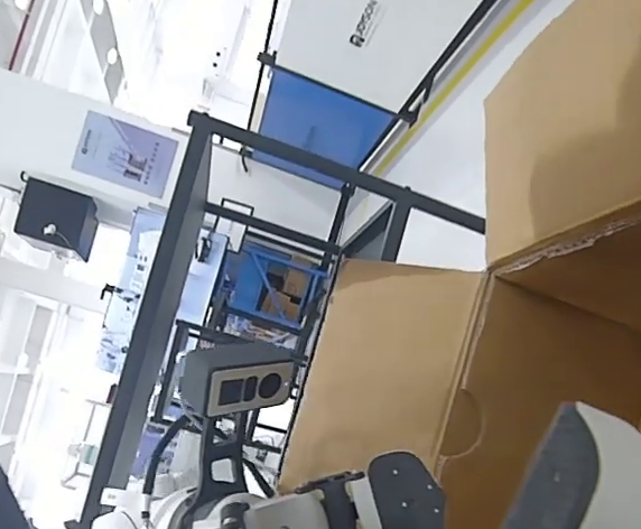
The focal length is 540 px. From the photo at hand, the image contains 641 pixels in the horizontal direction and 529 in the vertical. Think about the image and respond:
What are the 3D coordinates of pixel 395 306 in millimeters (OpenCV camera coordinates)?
(54, 35, 394)

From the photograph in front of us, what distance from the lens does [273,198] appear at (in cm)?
395.7

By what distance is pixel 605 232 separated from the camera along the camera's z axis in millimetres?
298

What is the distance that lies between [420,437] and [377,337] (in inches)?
3.06

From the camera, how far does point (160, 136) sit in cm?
387.6

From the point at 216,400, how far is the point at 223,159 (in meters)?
3.856

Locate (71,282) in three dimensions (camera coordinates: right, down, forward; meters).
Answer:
(-2.233, 0.197, 4.806)

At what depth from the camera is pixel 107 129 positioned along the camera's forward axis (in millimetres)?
3842

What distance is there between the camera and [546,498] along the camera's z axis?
0.271ft

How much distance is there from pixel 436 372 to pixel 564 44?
8.18 inches

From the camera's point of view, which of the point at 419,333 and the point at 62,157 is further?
the point at 62,157

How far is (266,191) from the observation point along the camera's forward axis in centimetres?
396.5

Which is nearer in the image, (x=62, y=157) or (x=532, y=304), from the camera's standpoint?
(x=532, y=304)

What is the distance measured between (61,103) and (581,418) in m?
4.261

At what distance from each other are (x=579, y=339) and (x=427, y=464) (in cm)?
14.0

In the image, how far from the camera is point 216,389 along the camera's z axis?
11.72 inches

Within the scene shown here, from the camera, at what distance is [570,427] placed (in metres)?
0.089

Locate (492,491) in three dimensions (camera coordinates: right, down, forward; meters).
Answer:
(0.116, 0.153, 0.342)

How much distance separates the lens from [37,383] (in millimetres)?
5145

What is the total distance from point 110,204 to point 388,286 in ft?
13.188
